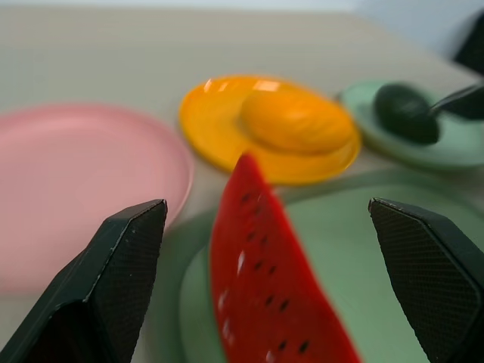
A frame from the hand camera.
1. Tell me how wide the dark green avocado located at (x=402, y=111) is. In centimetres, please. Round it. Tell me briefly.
Just about 5 centimeters.
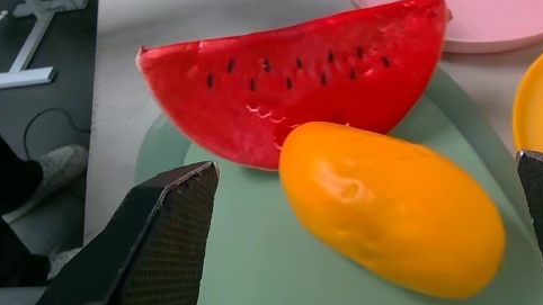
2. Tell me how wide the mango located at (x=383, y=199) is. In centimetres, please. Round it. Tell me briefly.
Just about 6 centimeters.
